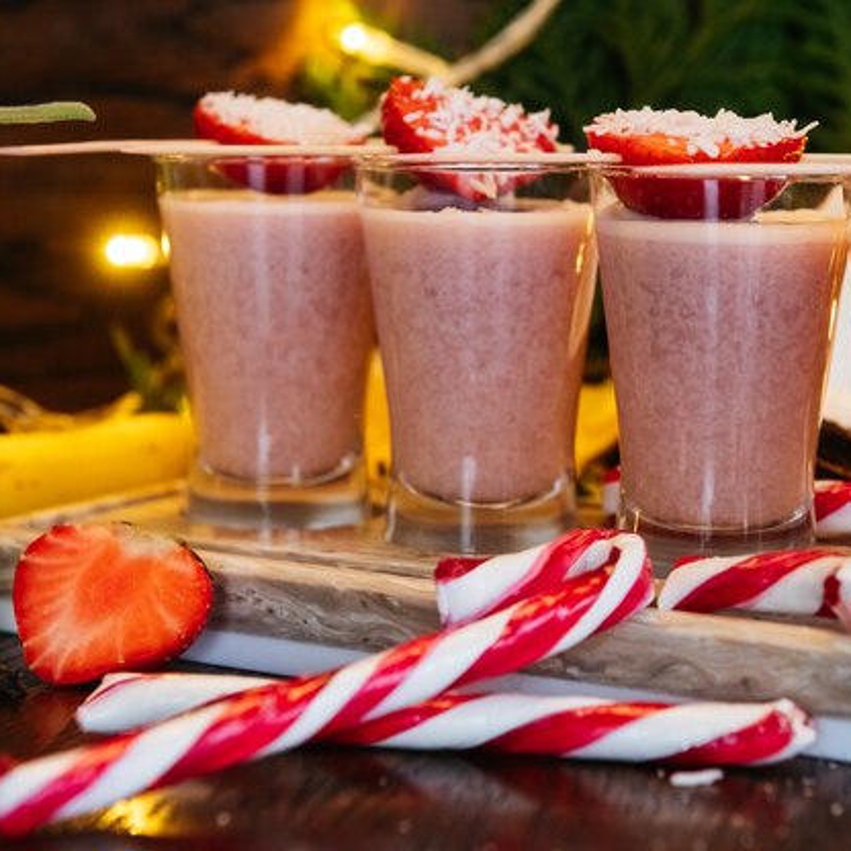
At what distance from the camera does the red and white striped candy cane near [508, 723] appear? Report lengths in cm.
47.9 cm

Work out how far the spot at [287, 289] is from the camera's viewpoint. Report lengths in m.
0.585 m

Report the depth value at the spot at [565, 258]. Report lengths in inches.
21.9 in

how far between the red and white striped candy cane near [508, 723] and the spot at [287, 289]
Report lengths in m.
0.141 m

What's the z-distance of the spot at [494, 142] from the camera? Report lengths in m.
0.557 m

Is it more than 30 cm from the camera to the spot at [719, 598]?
yes

